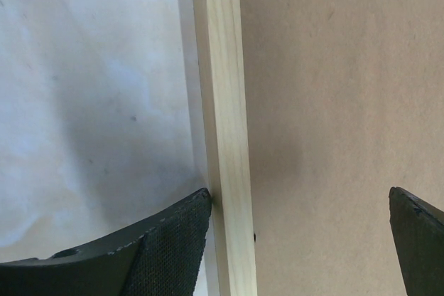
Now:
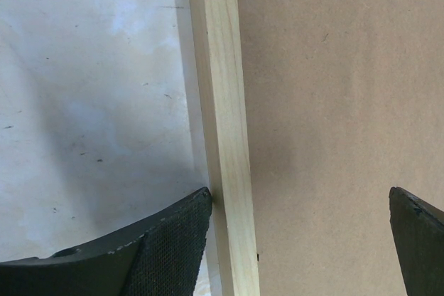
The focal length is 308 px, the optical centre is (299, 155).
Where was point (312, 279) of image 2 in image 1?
[327, 261]
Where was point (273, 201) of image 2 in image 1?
[293, 177]
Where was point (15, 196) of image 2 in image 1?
[57, 144]
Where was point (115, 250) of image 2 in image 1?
on the gripper
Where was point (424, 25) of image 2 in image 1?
out of view
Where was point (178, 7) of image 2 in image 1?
out of view
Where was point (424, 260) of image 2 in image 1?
on the gripper
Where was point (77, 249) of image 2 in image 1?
on the gripper
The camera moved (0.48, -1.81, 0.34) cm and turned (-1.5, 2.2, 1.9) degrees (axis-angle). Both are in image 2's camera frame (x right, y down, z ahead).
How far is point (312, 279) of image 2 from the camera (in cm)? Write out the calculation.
Match in image 1: (327, 261)
Lens distortion: small
With the camera's turn undone = (327, 261) rotated by (1.5, -2.2, -1.9) degrees = (318, 251)
Parallax in y = 251 - 279 = -28 px
Pixels from centre = 251 - 155 = 96 px
Depth = (focal length * move down - pixels from centre * move ahead) / parallax = (308 * (-1.81) - 96 * 0.34) / (-28) = (-557.48 - 32.64) / (-28) = -590.12 / (-28) = 21.1 cm
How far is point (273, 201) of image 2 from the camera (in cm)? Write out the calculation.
Match in image 1: (293, 177)
Lens distortion: small
With the camera's turn undone = (293, 177) rotated by (1.5, -2.2, -1.9) degrees = (282, 169)
Parallax in y = 169 - 201 = -32 px
Pixels from centre = 169 - 155 = 14 px
Depth = (focal length * move down - pixels from centre * move ahead) / parallax = (308 * (-1.81) - 14 * 0.34) / (-32) = (-557.48 - 4.76) / (-32) = -562.24 / (-32) = 17.6 cm
